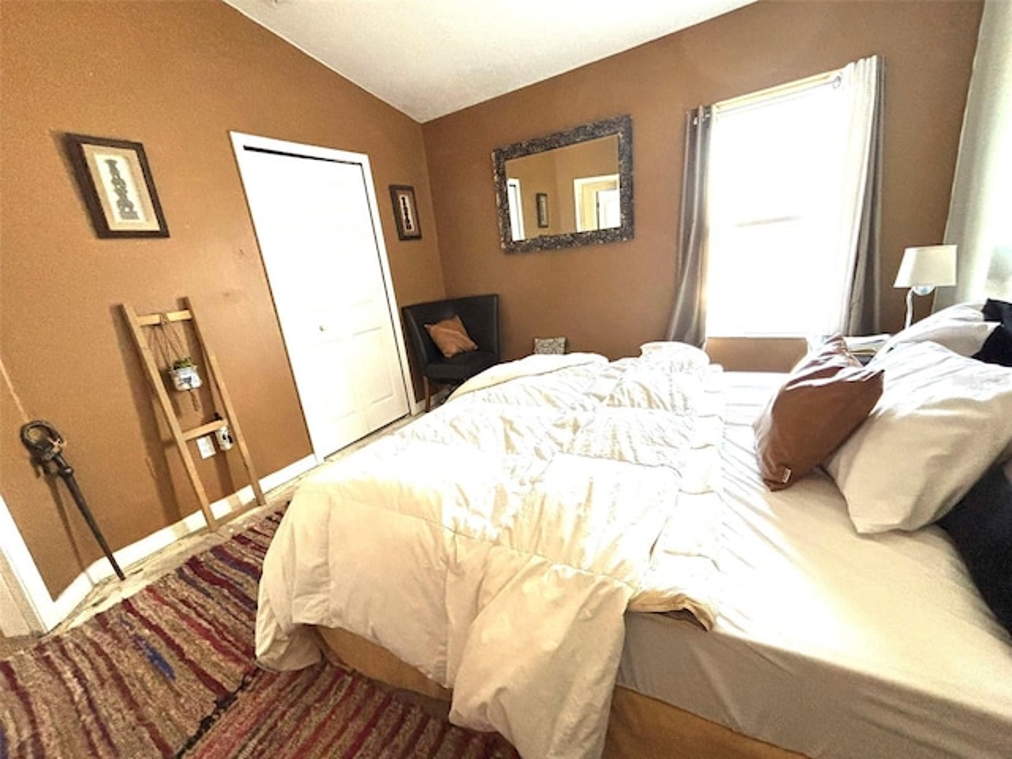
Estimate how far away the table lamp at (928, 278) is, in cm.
181.0
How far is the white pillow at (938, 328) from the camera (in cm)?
129.9
